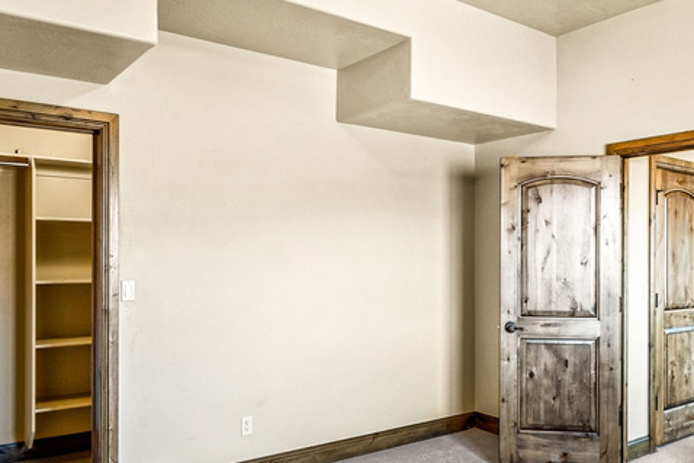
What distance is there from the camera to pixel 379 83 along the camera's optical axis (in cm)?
415

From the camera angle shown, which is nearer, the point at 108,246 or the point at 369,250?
the point at 108,246

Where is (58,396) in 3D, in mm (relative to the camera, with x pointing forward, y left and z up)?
(4879, 2107, -1241)

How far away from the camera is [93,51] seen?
10.3 feet

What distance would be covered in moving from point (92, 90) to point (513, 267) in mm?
2778

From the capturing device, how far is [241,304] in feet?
13.3

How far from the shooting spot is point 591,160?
164 inches

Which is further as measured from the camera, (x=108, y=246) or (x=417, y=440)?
(x=417, y=440)

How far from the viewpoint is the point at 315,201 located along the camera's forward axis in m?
4.41

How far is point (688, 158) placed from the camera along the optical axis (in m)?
4.83

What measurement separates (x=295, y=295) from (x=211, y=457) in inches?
44.6

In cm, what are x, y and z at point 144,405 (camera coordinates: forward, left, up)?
(367, 112, -99)

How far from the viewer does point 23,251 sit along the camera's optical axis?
4.73m

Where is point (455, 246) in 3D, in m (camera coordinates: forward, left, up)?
(5.13, -0.89, -0.13)

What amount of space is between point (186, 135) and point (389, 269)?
5.68ft

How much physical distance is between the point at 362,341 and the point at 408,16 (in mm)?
2190

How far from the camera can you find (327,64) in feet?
14.5

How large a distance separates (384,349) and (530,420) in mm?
1162

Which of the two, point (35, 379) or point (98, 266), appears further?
point (35, 379)

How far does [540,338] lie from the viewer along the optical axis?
13.9ft

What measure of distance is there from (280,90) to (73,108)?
1.27 m
